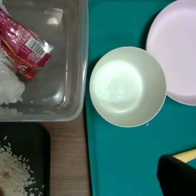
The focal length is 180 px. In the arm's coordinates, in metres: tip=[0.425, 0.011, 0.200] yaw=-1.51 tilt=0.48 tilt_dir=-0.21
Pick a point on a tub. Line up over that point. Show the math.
Tub: at (58, 71)
Going straight down, the gripper lands at: (56, 119)
Gap right in the image ~ 0.001 m
Gap up in the image ~ 0.080 m
Image right, in the arm's axes = (cos(yaw), sin(yaw)) = (cos(-1.51), sin(-1.51)) = (0.061, -0.998)
Image up, in the arm's axes = (-sin(yaw), cos(yaw)) = (0.998, 0.061)
Move = gap right * image right + gap up * image up = 0.001 * (0.061, -0.998) + 0.080 * (0.998, 0.061) = (0.080, 0.004) m
Target = tip + move = (0.425, 0.011) + (0.080, 0.004) = (0.505, 0.015) m
Length of the move = sqrt(0.080**2 + 0.004**2) = 0.080 m
Lined up before the move (within 0.02 m)? 0.080 >= 0.02, so no
